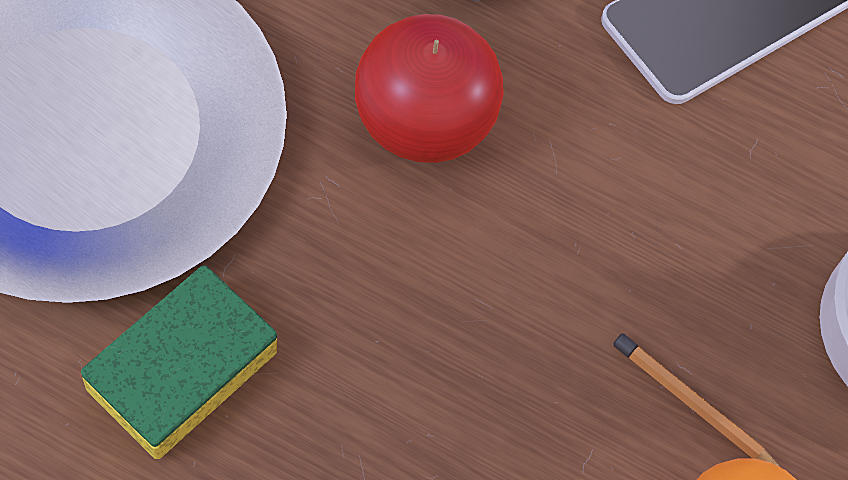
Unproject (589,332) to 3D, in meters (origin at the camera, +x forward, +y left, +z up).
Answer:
(0.895, -0.091, -0.051)

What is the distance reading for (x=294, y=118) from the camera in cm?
93.8

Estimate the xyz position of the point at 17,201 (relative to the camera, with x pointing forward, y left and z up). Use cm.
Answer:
(89.7, 22.4, 2.1)

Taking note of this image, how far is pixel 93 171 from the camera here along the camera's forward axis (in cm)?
90.8

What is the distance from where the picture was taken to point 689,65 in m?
0.966

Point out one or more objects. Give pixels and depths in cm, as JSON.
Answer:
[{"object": "sponge", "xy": [180, 361], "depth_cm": 83.9}]

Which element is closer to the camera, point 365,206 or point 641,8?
point 365,206

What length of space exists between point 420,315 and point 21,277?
21.4cm

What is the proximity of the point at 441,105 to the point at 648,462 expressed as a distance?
21.9 centimetres

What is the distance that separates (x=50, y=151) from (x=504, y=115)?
0.852ft

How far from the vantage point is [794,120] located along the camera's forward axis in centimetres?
96.5

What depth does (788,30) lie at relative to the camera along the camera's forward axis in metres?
0.983

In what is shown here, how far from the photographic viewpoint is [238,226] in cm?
88.4

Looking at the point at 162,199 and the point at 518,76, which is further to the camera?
the point at 518,76

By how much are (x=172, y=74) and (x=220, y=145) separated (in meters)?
0.057

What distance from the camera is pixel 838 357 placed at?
34.83 inches

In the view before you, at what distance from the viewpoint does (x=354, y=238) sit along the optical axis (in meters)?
0.908
